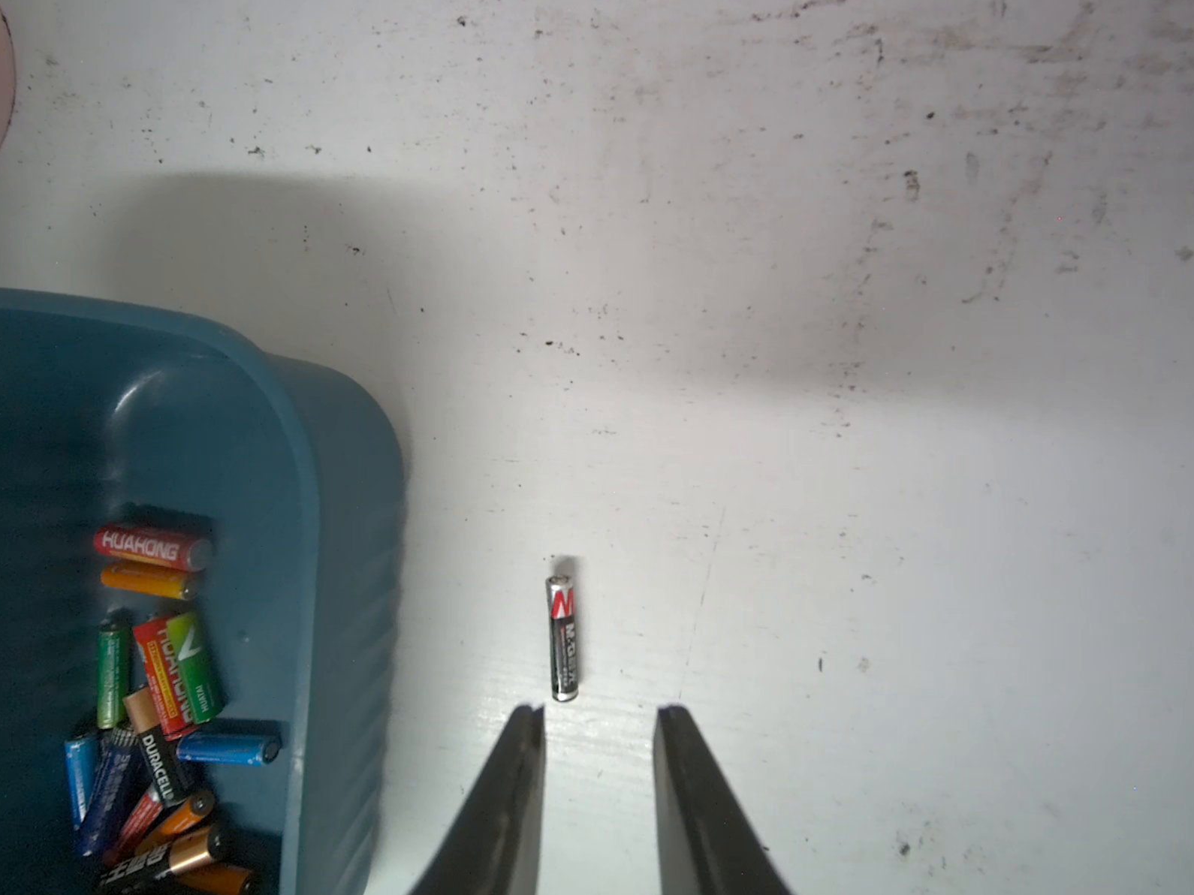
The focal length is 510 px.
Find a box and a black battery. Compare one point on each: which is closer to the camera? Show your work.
Box: pixel (333, 544), depth ≈ 14.2 cm
Black battery: pixel (565, 637), depth ≈ 18.4 cm
Depths: 14.2 < 18.4
Answer: box
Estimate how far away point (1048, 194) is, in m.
0.157
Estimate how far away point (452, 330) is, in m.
0.192
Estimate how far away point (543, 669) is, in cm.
19.5
